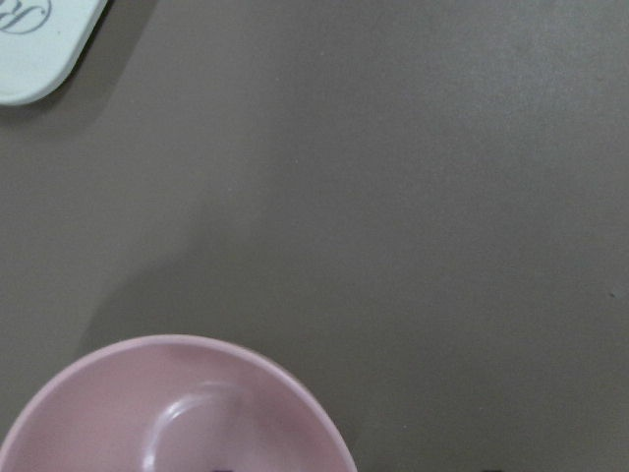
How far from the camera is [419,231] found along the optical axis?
0.698 ft

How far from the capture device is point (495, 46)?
215 millimetres

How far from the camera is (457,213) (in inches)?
8.34

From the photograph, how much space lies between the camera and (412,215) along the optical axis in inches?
8.40

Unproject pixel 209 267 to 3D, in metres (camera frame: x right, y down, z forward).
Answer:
(-0.051, 0.016, 0.219)

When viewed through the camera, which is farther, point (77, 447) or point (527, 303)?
point (527, 303)

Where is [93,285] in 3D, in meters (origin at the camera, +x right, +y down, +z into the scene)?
(-0.108, 0.025, 0.222)

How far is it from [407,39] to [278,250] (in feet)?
0.388

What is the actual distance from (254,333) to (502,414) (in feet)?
0.391

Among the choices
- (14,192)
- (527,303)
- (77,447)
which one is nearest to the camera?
(77,447)

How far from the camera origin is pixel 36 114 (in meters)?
0.229

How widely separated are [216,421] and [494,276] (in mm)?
143

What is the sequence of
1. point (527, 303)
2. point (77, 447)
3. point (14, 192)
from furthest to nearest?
1. point (14, 192)
2. point (527, 303)
3. point (77, 447)

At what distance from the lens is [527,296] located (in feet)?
0.681

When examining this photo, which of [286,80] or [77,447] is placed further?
[286,80]

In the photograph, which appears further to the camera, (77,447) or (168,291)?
(168,291)

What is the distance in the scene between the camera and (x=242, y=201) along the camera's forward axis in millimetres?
219

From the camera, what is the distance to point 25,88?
0.728 feet

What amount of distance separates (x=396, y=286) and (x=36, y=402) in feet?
0.499

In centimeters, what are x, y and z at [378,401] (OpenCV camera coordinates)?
(2.9, 7.7, 21.0)

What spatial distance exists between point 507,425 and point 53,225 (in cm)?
23.6

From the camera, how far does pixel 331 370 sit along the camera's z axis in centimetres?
21.2

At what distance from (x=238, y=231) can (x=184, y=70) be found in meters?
0.085
